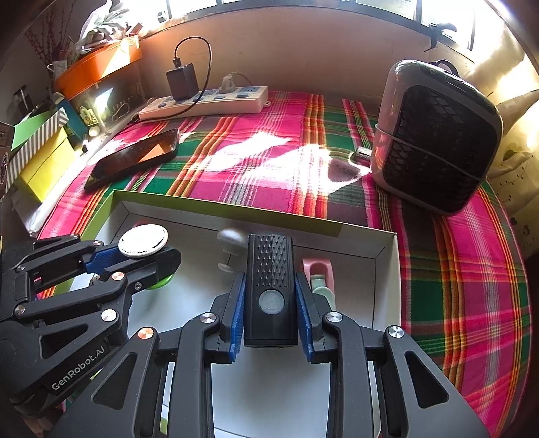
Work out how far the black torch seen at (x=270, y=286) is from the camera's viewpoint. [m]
0.104 m
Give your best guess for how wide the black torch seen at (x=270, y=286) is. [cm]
2.6 cm
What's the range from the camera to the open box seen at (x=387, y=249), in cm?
11.9 cm
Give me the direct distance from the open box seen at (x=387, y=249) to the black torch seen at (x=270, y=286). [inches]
3.1 in
